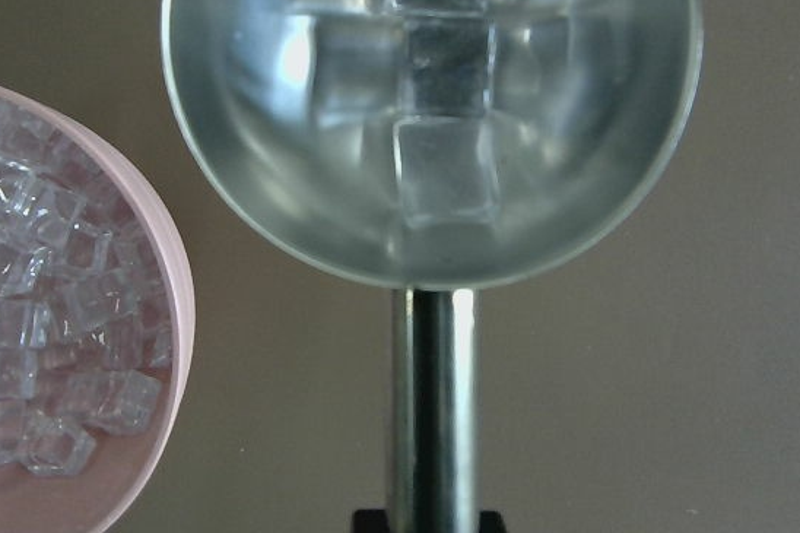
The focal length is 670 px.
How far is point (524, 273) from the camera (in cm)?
11.5
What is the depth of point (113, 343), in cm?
30.2
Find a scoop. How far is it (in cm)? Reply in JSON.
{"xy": [432, 35], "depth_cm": 11.7}
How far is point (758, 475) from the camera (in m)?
0.331
